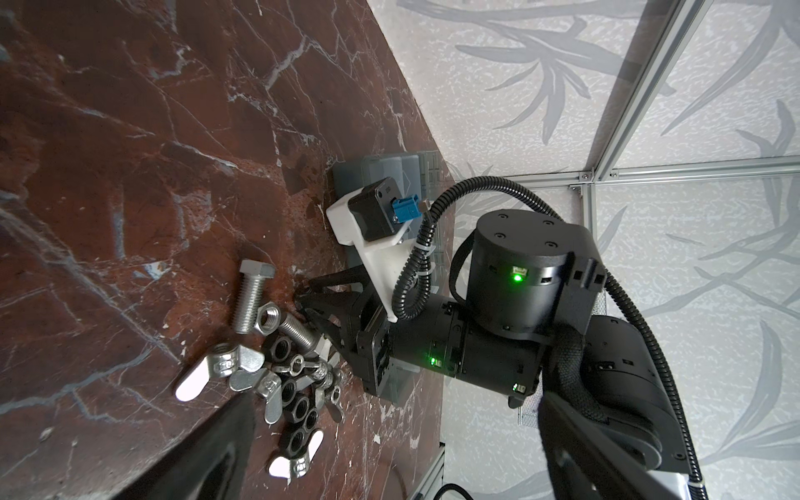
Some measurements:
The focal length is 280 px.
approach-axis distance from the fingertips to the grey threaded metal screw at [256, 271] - 11.4 centimetres.
